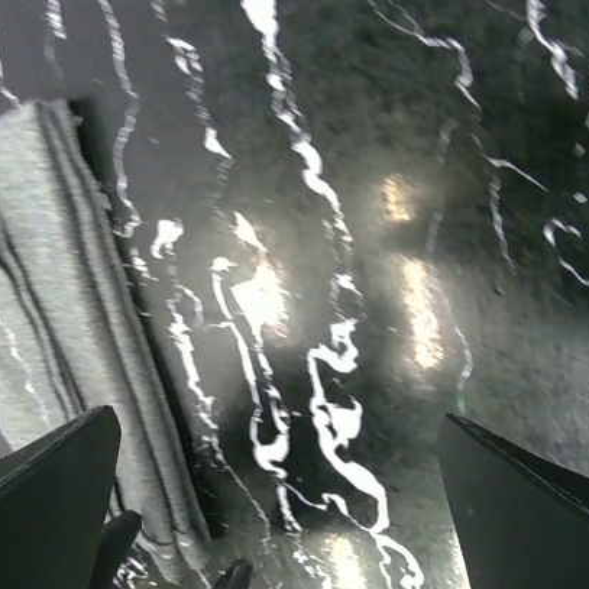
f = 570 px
In which direction and by how much should the end effector translate sideways to align with the napkin at [2, 290]?
A) right 146 millimeters
B) left 146 millimeters
=> B
What's the range from the camera to the napkin at [2, 290]?
A) 301 millimeters
B) 485 millimeters
C) 186 millimeters
=> A
